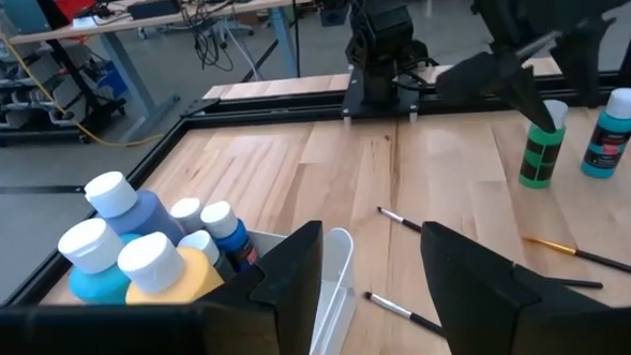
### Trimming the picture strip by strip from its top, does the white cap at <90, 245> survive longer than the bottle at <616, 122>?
Yes.

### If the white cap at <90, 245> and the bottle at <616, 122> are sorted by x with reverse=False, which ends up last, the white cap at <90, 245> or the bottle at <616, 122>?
The bottle.

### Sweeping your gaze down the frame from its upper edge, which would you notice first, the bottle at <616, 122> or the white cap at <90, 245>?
The bottle.

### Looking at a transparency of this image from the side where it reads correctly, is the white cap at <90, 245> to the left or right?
Left.

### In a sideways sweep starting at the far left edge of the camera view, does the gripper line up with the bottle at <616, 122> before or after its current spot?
After.

